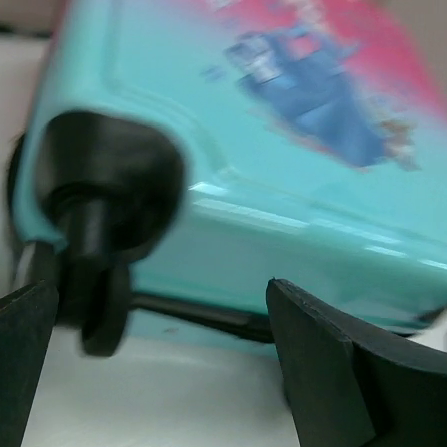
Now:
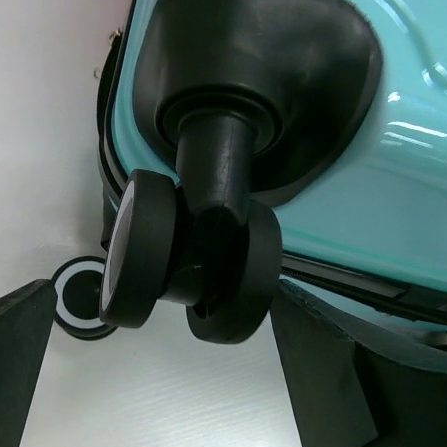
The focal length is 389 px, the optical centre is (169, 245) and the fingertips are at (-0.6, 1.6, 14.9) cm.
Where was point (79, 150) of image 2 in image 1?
out of view
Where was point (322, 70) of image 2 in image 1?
[152, 170]
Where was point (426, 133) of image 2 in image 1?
[224, 205]
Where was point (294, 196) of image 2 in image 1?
[149, 251]
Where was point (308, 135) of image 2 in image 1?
[149, 211]
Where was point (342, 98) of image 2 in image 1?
[166, 186]
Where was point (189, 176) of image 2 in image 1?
[69, 239]
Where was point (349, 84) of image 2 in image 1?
[169, 178]
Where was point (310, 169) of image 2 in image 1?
[154, 232]
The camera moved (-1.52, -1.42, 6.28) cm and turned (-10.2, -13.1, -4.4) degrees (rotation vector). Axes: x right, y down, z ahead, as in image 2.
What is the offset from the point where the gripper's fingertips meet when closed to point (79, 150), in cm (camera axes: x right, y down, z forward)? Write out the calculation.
Same point in image 1: out of view, so can't triangulate
Estimated depth: about 33.3 cm
Right of the camera = (x - centre x) * depth / focal length = (79 - 169) * 33.3 / 389 = -7.7 cm
Down from the camera = (y - centre y) * depth / focal length = (150 - 245) * 33.3 / 389 = -8.1 cm
From the fingertips = (right, down, depth) - fingertips = (-7.7, -8.1, 33.3) - (-0.6, 1.6, 14.9) = (-7.1, -9.7, 18.4) cm
If I closed now, would that point be between the fingertips? no
